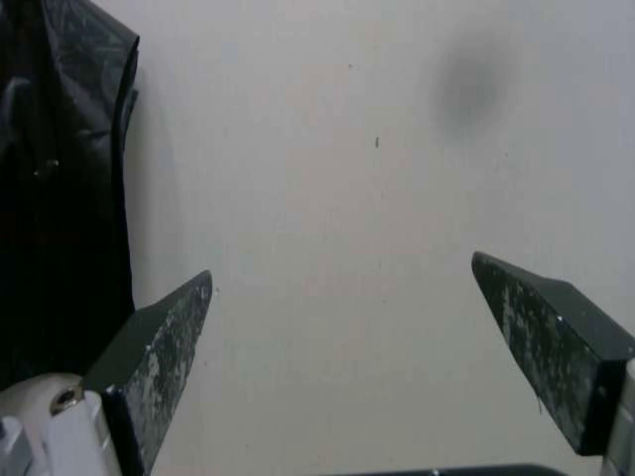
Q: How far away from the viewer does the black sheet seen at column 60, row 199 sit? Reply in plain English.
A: I'd estimate 357 mm.
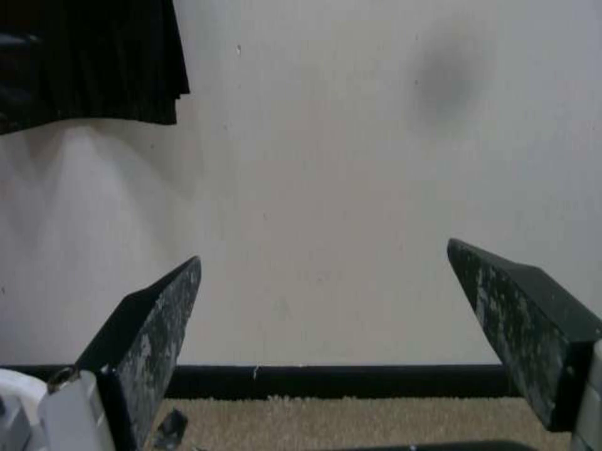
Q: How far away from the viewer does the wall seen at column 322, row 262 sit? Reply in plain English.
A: I'd estimate 475 mm.
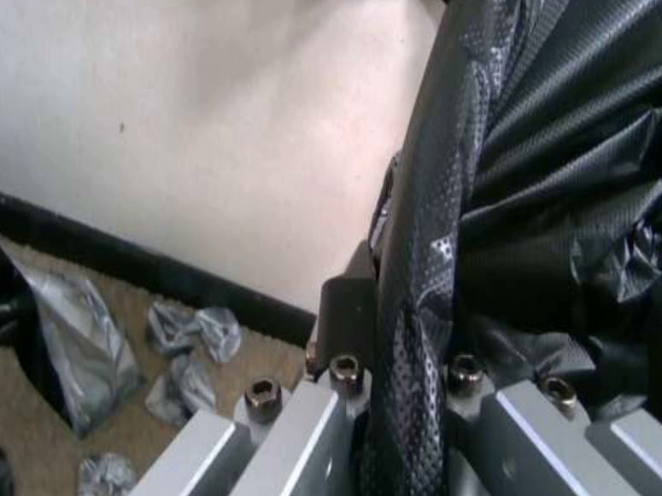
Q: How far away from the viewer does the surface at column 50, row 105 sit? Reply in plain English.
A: I'd estimate 373 mm.
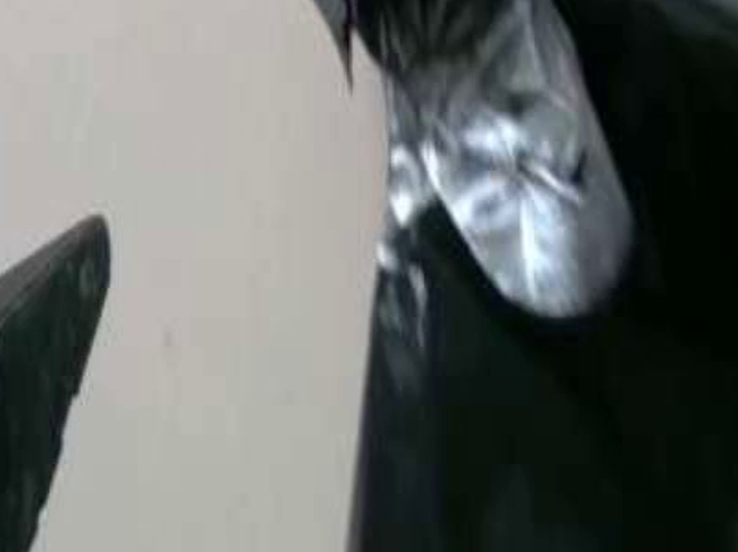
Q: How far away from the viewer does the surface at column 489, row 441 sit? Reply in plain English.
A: I'd estimate 166 mm.
